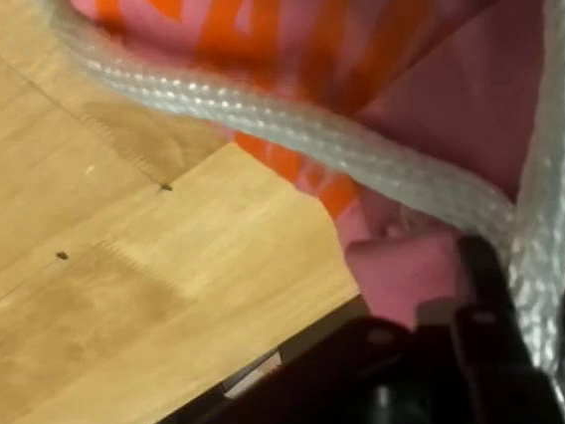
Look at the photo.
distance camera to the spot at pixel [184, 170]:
37 centimetres.
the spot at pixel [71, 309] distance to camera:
41 centimetres.
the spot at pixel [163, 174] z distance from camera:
37 centimetres.
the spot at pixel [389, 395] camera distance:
12 centimetres.
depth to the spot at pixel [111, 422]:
49 centimetres.
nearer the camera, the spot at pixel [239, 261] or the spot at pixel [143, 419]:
The spot at pixel [239, 261].
